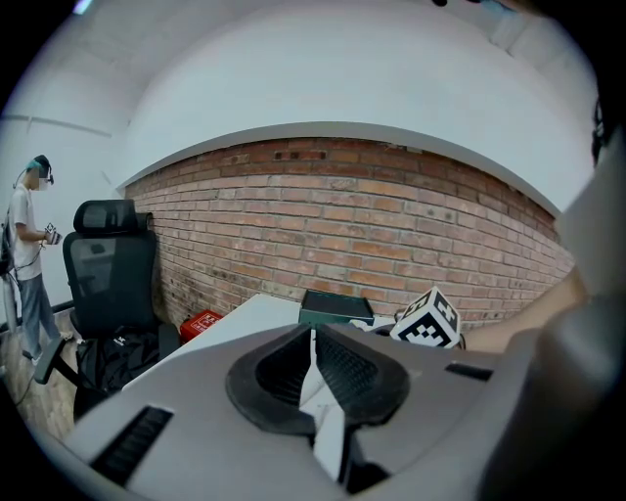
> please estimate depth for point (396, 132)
Roughly 369 mm.
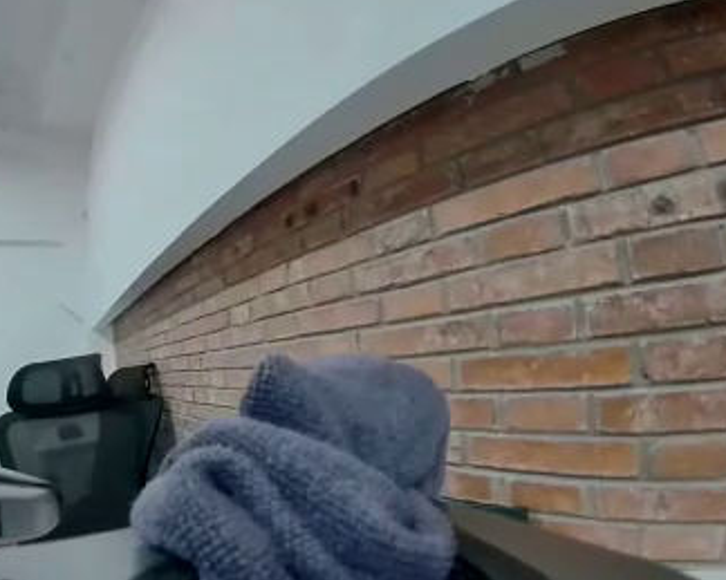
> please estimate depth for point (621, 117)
Roughly 347 mm.
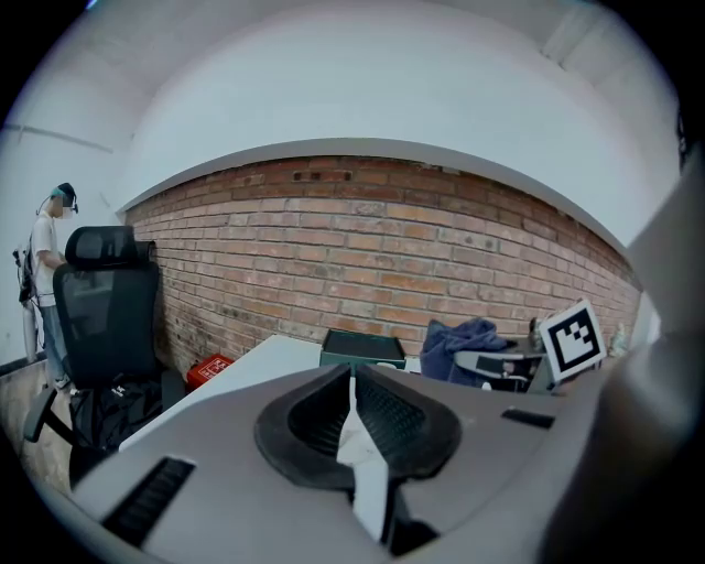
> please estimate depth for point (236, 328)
Roughly 669 mm.
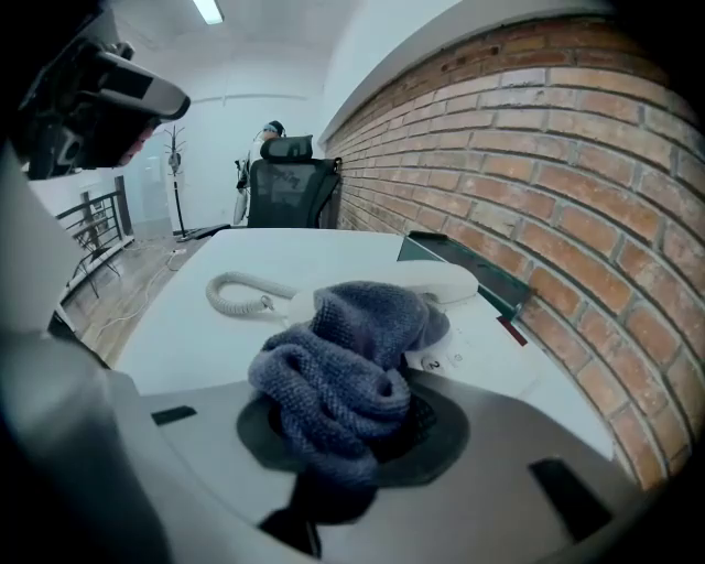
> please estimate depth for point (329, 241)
Roughly 435 mm.
